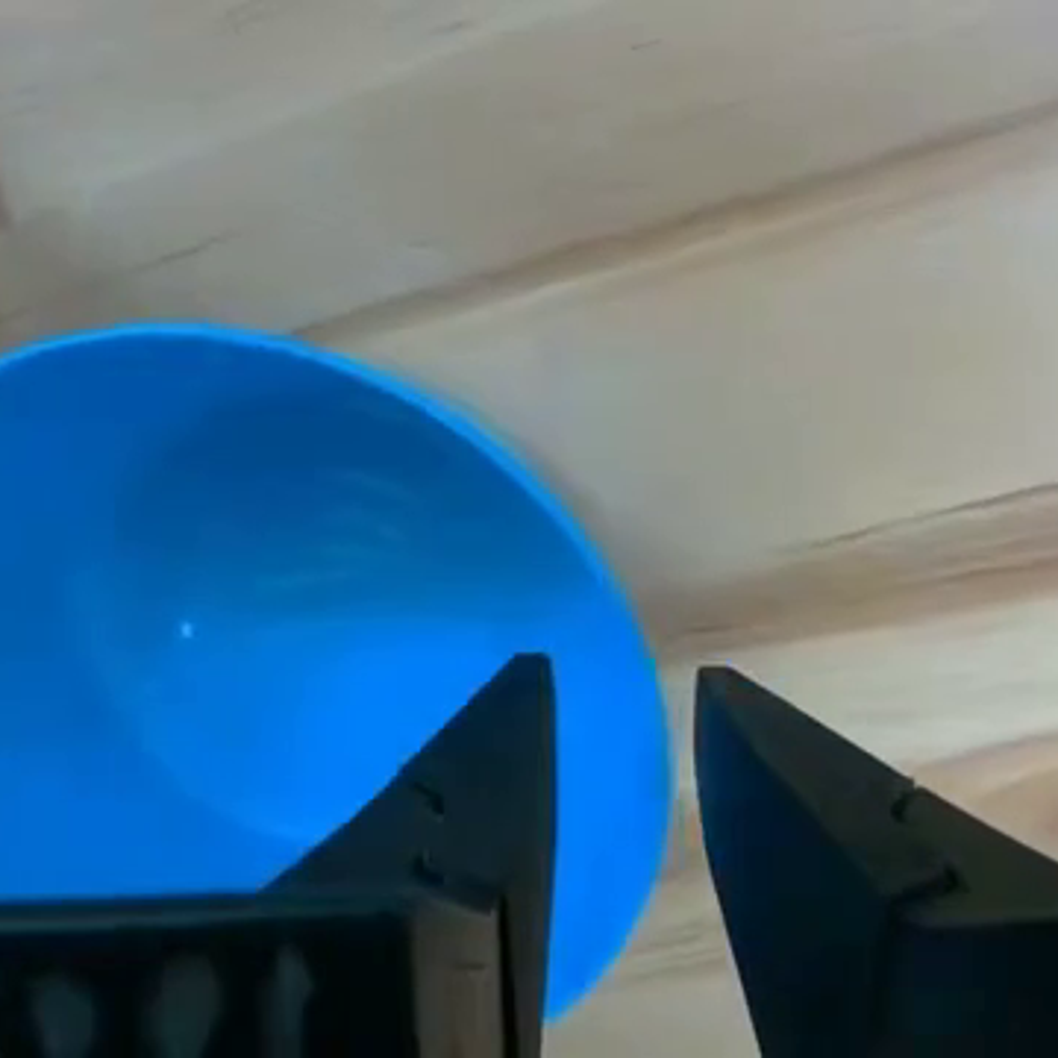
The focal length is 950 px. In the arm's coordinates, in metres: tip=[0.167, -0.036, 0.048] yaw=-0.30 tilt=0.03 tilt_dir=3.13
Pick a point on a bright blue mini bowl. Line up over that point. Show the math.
Bright blue mini bowl: at (189, 648)
Where the gripper would land: (617, 542)
Error right in the picture: about -0.075 m
Error up in the picture: about -0.021 m
Picture right, in the arm's axes = (cos(yaw), sin(yaw)) = (cos(-0.30), sin(-0.30)) = (0.955, -0.296)
Picture up, in the arm's axes = (-sin(yaw), cos(yaw)) = (0.296, 0.955)
Move = error right * picture right + error up * picture up = -0.075 * (0.955, -0.296) + (-0.021) * (0.296, 0.955) = (-0.078, 0.002) m
Goal = tip + move = (0.167, -0.036) + (-0.078, 0.002) = (0.089, -0.034) m
Length of the move = sqrt((-0.078)^2 + 0.002^2) = 0.078 m
Lined up before the move (within 0.02 m)? 0.078 >= 0.02, so no
